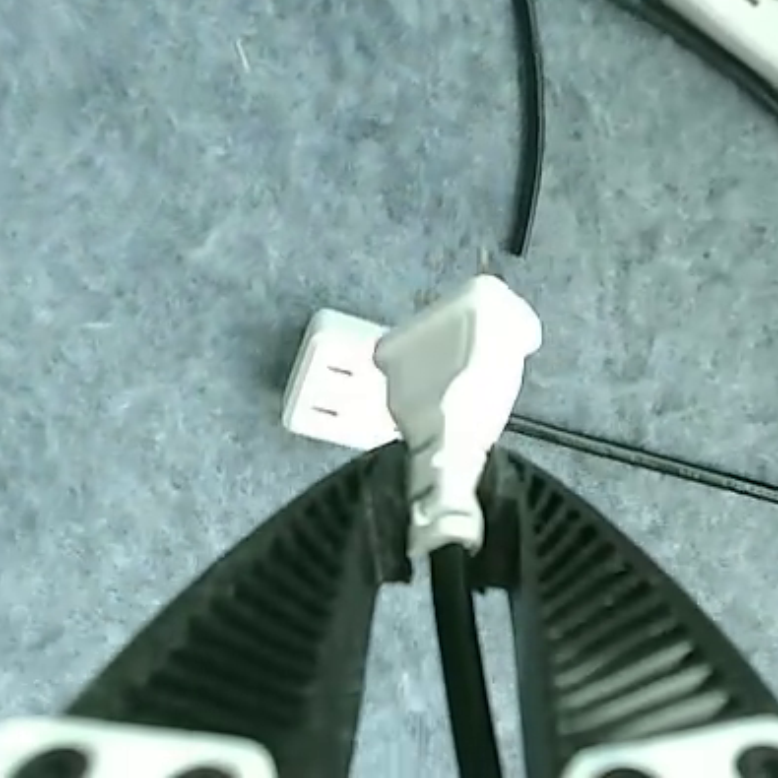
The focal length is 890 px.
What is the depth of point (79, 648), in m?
0.253
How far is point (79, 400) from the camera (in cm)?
23.5
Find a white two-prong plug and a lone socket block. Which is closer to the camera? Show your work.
White two-prong plug: at (461, 349), depth ≈ 11.6 cm
Lone socket block: at (324, 390), depth ≈ 22.2 cm
Comparison: 11.6 < 22.2
Answer: white two-prong plug
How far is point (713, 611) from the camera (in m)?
0.279
